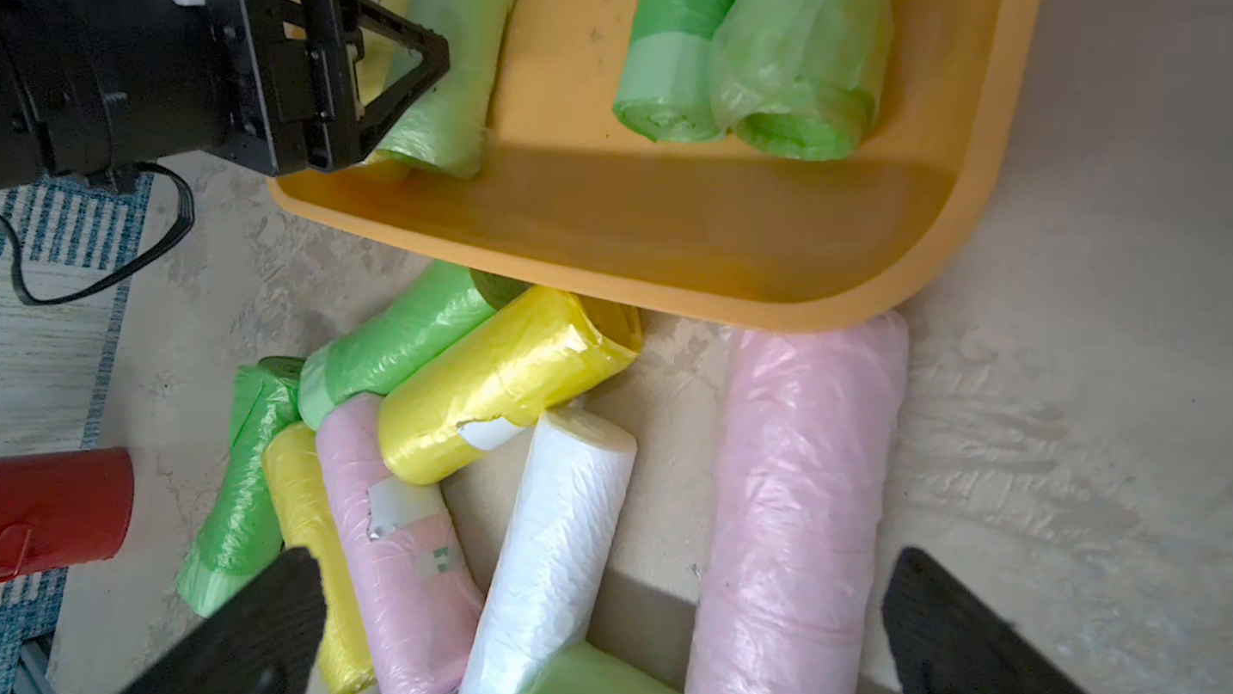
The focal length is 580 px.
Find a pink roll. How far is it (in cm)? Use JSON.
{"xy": [816, 389], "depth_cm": 17.7}
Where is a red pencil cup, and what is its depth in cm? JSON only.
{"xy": [31, 512], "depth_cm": 46.1}
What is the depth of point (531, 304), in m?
0.242
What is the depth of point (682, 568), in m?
0.239
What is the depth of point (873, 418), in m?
0.178
